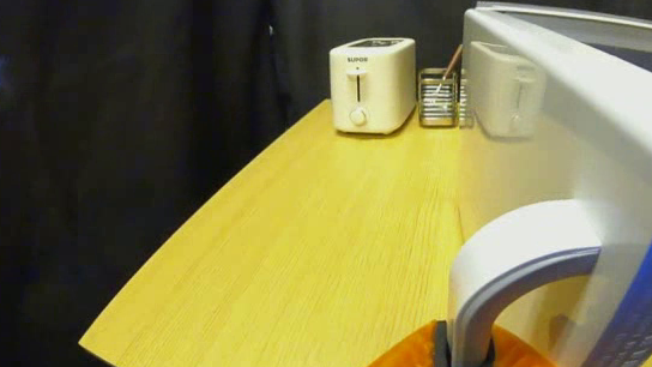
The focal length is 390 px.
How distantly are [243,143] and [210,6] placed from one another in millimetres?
330

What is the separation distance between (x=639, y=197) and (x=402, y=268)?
28.8cm

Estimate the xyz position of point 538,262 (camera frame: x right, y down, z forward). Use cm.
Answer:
(5.0, 2.3, 8.1)

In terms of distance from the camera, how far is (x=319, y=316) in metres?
0.30

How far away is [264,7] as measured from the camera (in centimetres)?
76.5

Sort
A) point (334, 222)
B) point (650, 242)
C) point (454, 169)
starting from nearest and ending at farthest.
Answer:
point (650, 242) < point (334, 222) < point (454, 169)

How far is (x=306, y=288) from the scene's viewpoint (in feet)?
1.08

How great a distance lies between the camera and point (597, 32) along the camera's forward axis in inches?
10.21

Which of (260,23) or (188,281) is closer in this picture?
(188,281)

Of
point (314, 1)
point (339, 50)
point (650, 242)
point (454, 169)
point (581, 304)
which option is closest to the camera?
point (650, 242)

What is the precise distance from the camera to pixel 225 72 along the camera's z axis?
0.73 metres

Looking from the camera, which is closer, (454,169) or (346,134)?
(454,169)

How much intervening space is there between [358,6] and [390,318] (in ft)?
2.31

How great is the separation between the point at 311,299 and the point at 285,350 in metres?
0.06

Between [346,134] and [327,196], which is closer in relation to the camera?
[327,196]

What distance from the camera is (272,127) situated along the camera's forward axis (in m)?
0.89

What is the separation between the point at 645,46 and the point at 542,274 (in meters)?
0.34

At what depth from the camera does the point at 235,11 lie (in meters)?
0.70

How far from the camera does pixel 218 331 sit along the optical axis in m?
0.29

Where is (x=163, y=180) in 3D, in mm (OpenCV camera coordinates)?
(-279, -2, 608)

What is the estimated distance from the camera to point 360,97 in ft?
1.91

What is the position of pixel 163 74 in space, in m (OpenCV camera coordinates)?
(-0.284, -0.189, 0.576)

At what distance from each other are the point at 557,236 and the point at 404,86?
1.875 feet
